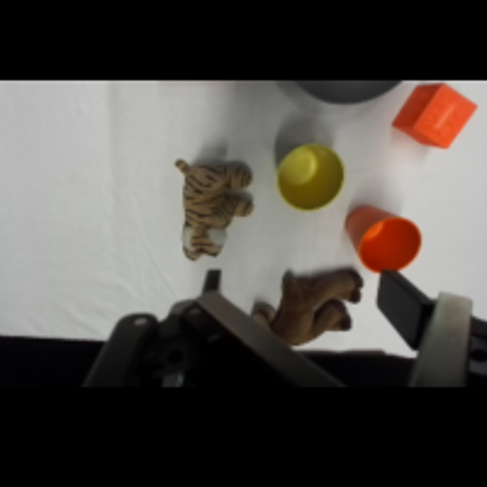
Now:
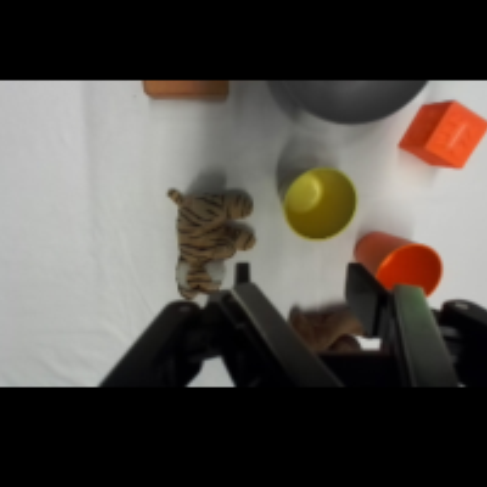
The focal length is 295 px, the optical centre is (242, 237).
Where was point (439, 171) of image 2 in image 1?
[429, 150]
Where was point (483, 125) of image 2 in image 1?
[470, 108]
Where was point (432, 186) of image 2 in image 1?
[421, 164]
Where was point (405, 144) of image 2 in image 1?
[398, 124]
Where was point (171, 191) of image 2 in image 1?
[179, 161]
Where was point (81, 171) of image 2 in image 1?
[97, 140]
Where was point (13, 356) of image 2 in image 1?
[39, 303]
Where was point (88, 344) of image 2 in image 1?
[104, 296]
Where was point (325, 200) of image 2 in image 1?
[318, 174]
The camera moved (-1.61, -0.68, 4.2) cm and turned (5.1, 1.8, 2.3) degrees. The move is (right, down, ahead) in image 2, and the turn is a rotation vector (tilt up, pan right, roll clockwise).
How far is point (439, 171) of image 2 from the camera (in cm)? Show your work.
Same point in image 1: (429, 150)
Lens distortion: small
With the camera's turn undone = (429, 150) rotated by (-5.1, -1.8, -2.3) degrees = (409, 172)
Shift in x = 409 - 439 = -30 px
Pixels from centre = 409 - 242 = 167 px
Depth = (focal length * move right - pixels from centre * move ahead) / shift = (295 * (-1.61) - 167 * 4.2) / (-30) = (-474.95 - 701.4) / (-30) = -1176.35 / (-30) = 39.2 cm
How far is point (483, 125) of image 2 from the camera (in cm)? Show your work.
Same point in image 1: (470, 108)
Lens distortion: small
With the camera's turn undone = (470, 108) rotated by (-5.1, -1.8, -2.3) degrees = (444, 132)
Shift in x = 444 - 483 = -39 px
Pixels from centre = 444 - 242 = 202 px
Depth = (focal length * move right - pixels from centre * move ahead) / shift = (295 * (-1.61) - 202 * 4.2) / (-39) = (-474.95 - 848.4) / (-39) = -1323.35 / (-39) = 33.9 cm
